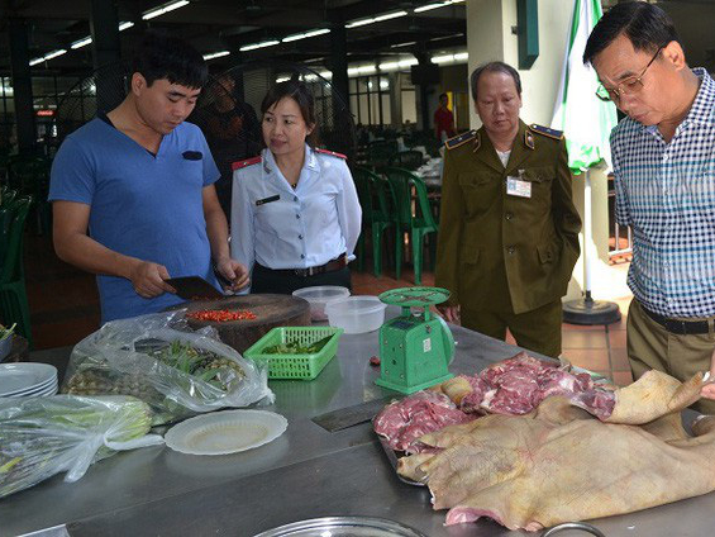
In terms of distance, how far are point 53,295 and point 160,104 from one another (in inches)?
208

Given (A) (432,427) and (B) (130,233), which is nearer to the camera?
(A) (432,427)

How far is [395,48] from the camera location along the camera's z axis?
2270cm

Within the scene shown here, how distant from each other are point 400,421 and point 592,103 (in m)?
3.83

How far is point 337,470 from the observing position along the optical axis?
4.97 feet

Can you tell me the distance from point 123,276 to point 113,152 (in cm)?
40

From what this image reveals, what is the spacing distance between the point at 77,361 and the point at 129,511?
64cm

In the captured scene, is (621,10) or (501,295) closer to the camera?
(621,10)

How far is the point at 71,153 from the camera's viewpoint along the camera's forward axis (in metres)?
2.52

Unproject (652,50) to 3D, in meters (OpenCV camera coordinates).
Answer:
(0.68, -0.51, 1.87)

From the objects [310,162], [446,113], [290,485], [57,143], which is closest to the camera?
[290,485]

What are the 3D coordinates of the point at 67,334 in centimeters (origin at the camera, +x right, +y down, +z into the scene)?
(-206, 47, 582)

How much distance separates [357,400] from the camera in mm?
1880

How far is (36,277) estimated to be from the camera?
818cm

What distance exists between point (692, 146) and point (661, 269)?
0.32 metres

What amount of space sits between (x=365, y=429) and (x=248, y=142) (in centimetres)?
216

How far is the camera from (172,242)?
2636 millimetres

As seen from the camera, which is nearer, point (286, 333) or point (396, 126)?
point (286, 333)

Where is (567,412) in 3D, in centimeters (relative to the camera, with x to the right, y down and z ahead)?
(38, 26, 148)

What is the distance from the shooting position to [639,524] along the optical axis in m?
1.26

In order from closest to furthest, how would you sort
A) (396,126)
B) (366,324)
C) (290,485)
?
(290,485), (366,324), (396,126)

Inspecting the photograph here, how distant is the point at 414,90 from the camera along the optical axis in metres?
28.3

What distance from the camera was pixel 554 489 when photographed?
130 centimetres
